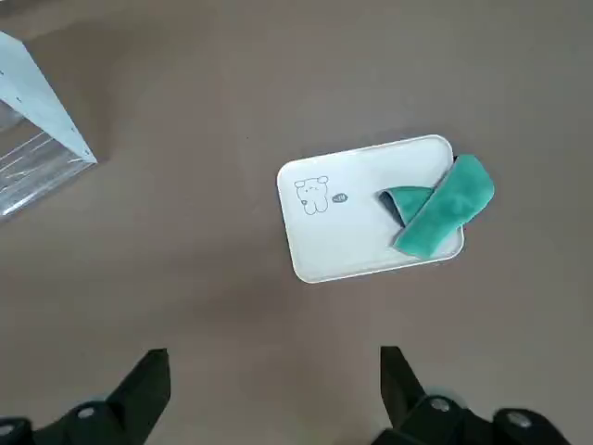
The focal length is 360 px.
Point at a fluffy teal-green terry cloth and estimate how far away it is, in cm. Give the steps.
Location: (431, 213)
Opposite edges: (404, 225), (493, 183)
Size in the image = √((493 − 404)² + (225 − 183)²) = 98 px
Actual size ≈ 16.5 cm
Depth = focal length × actual size / size in the image = 360 × 16.5 / 98 = 60.6 cm
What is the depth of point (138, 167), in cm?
63.9
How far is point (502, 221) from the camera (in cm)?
63.9
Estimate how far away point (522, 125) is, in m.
0.62
